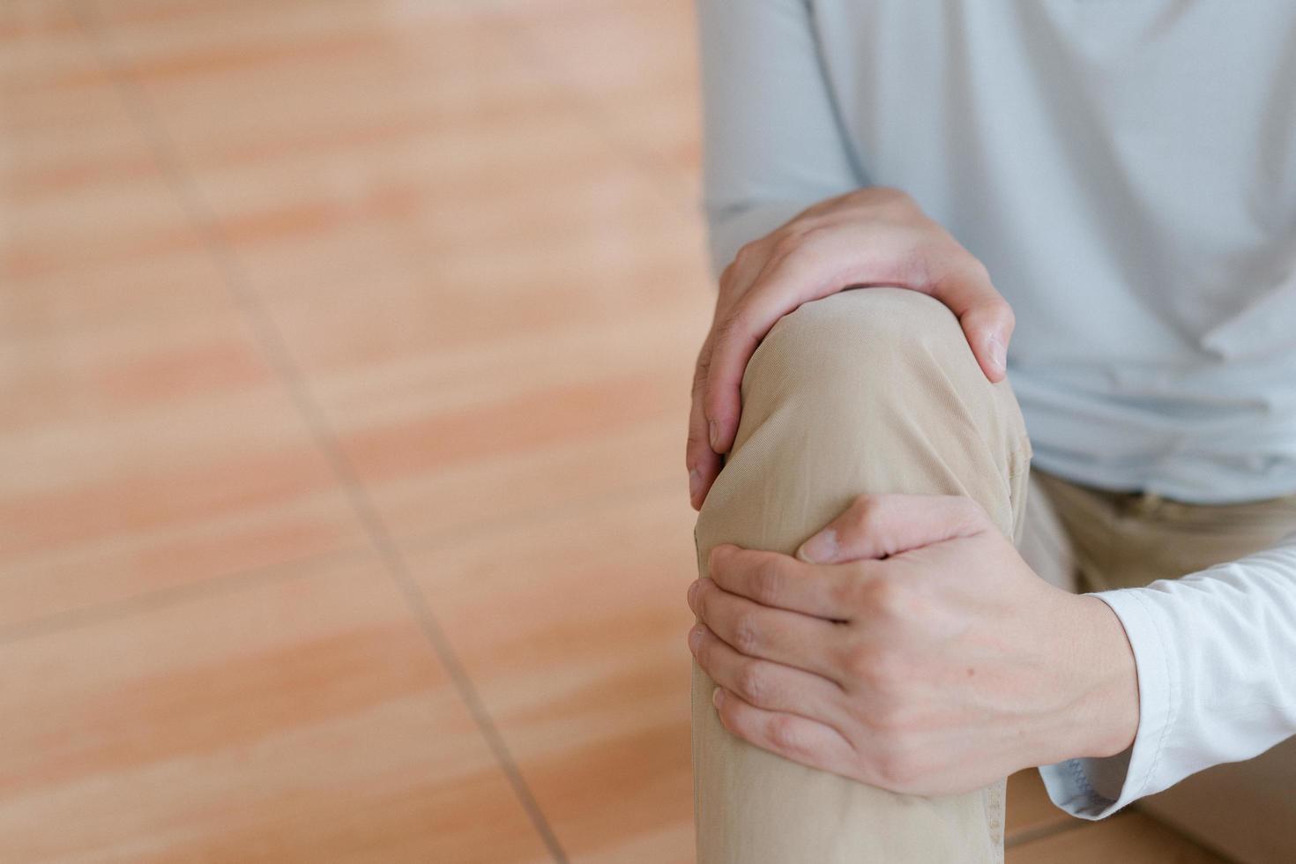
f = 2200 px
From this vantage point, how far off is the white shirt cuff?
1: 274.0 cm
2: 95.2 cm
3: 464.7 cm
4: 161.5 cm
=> 2
